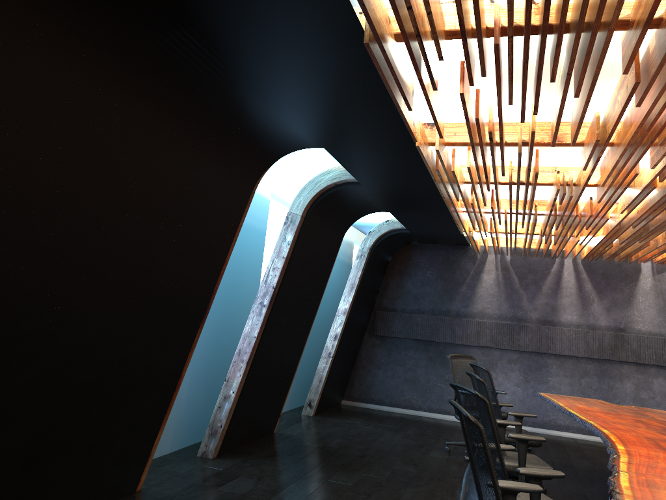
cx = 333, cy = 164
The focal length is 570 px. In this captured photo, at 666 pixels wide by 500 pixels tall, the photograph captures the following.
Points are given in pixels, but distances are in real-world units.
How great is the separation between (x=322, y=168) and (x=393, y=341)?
14.3ft

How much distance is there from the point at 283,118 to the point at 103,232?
62.3 inches

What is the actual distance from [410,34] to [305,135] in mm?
2169

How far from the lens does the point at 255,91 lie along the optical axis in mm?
3955

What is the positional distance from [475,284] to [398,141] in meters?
6.56

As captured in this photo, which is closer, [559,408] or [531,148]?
[531,148]

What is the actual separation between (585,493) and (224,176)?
5.16 metres

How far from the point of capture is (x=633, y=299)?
9.68m

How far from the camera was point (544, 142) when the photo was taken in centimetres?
459

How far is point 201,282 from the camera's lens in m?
4.84

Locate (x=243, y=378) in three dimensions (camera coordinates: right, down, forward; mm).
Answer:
(-977, 2339, 6234)

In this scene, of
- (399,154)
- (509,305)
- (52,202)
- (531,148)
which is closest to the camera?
(52,202)

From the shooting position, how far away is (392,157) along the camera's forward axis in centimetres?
523

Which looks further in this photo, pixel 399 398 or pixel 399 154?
pixel 399 398

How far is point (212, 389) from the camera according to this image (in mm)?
6984

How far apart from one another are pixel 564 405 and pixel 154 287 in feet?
16.7

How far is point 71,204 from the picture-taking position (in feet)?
10.8

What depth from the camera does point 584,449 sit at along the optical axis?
8.50 metres

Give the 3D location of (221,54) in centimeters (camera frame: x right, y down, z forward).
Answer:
(-67, -66, 343)

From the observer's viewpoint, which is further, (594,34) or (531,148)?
(531,148)

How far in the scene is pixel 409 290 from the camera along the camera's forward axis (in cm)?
1080

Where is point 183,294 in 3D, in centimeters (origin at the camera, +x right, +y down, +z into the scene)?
(-122, 106, 463)

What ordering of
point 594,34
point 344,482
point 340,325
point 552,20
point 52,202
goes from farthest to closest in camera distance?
point 340,325 → point 344,482 → point 52,202 → point 552,20 → point 594,34
